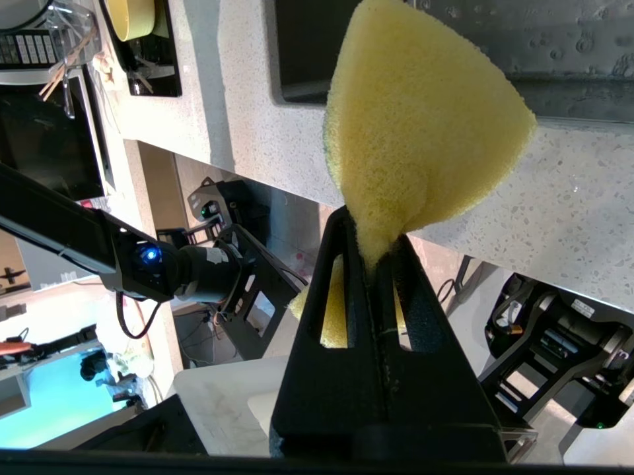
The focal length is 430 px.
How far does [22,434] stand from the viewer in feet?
14.490

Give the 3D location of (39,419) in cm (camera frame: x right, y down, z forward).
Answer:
(-296.9, 195.7, 454.6)

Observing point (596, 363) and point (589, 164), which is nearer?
point (589, 164)

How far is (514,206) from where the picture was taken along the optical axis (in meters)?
0.278

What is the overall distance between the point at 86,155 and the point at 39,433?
14.657 feet

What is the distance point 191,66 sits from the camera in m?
0.645

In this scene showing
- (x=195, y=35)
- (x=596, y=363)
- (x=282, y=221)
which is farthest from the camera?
(x=282, y=221)

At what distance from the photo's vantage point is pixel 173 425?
1.032 ft

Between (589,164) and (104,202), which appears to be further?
(104,202)

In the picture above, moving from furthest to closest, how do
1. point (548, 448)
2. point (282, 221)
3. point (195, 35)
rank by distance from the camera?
point (282, 221), point (548, 448), point (195, 35)

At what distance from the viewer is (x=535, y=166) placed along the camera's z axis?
0.260m

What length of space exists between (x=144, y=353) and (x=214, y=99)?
1.286 meters

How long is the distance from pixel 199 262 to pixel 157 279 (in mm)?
74

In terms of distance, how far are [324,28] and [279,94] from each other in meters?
0.099

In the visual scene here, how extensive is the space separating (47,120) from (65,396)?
4.653 metres

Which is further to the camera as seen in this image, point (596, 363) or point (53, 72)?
point (53, 72)

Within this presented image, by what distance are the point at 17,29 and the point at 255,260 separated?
98.1 centimetres

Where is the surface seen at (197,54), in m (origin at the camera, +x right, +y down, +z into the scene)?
(-0.175, -0.268, 0.621)

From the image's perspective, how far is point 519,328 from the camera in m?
1.028

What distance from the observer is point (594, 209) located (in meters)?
0.238

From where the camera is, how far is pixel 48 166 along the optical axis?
1266 mm

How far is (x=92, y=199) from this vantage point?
4.902ft

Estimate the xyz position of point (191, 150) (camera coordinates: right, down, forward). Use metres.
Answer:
(-0.216, -0.149, 0.731)
